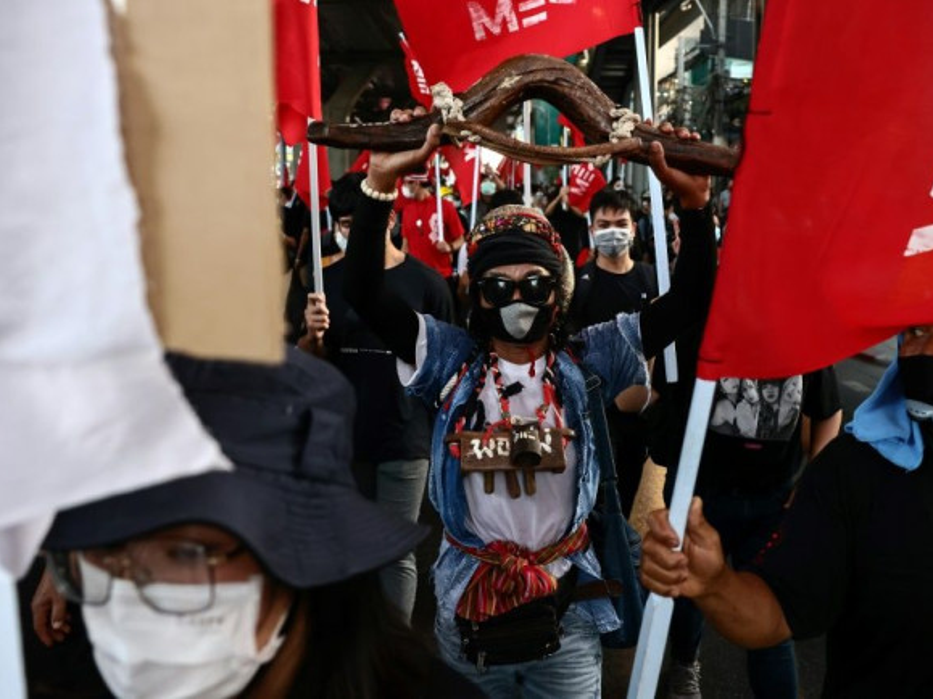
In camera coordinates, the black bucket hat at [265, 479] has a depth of 1.00 m.
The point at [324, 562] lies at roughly 1.02 m from the camera.
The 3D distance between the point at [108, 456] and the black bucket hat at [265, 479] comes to 0.17 m.
